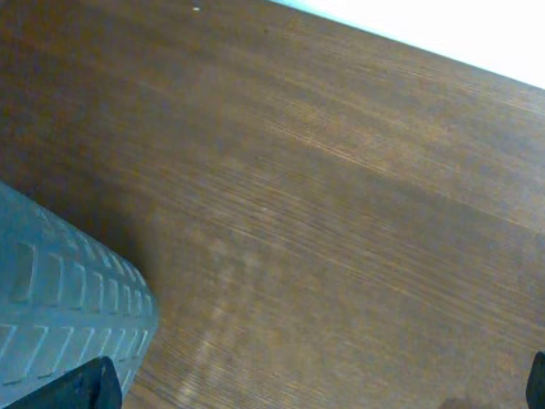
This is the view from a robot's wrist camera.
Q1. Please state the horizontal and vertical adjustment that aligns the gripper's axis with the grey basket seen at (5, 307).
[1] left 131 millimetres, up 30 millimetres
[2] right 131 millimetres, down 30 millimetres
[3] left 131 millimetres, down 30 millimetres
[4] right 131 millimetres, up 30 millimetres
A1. 3

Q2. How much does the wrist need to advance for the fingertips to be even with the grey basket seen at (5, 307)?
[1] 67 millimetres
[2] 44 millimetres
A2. 1

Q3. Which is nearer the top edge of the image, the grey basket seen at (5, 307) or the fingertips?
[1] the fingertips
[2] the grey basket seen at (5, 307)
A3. 2

